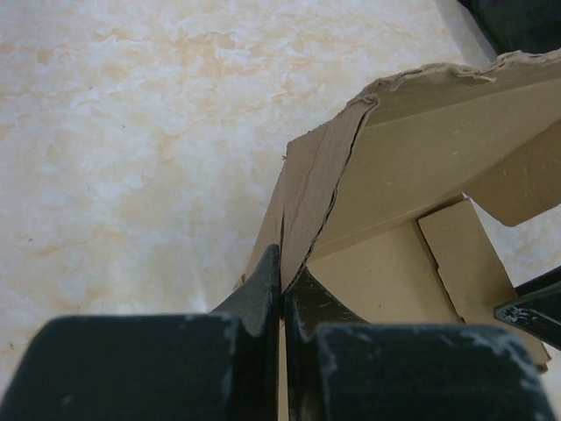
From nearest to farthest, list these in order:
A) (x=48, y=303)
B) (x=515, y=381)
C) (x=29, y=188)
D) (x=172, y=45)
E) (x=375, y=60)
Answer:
(x=515, y=381)
(x=48, y=303)
(x=29, y=188)
(x=172, y=45)
(x=375, y=60)

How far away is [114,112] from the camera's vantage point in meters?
0.37

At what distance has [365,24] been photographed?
50.5 cm

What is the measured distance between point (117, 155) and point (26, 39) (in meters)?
0.17

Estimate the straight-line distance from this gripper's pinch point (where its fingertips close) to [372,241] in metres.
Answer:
0.26

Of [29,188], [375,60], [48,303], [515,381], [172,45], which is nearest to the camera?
[515,381]

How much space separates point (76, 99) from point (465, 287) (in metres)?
0.47

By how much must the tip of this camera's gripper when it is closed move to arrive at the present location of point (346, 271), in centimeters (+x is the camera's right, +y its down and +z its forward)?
(6.5, 4.6, 21.9)

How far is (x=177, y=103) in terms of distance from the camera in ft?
1.29

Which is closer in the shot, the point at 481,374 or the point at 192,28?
the point at 481,374

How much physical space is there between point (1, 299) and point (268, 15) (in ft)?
1.46

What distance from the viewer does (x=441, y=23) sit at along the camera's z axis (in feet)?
1.79

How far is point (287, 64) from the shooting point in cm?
44.6

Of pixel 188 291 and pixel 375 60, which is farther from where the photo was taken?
pixel 375 60

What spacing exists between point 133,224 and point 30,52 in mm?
227

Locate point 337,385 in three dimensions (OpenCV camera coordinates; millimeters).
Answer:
(5, 16, 31)

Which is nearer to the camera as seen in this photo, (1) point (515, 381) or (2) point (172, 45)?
(1) point (515, 381)

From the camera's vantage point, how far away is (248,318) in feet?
0.25

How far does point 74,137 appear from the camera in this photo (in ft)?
1.16

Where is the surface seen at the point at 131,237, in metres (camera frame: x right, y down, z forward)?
(-0.152, 0.026, 0.336)

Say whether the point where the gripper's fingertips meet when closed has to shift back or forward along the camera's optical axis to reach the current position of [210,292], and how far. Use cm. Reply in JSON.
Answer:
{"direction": "forward", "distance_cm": 18.8}

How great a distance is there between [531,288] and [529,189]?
10.4 cm

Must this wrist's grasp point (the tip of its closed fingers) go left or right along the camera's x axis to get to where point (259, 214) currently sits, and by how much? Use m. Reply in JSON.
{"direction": "left", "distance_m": 0.028}

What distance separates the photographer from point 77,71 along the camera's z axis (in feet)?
1.23

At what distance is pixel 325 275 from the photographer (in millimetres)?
362

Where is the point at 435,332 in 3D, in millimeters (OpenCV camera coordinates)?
(15, 12, 33)

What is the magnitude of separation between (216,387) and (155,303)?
1.058 ft
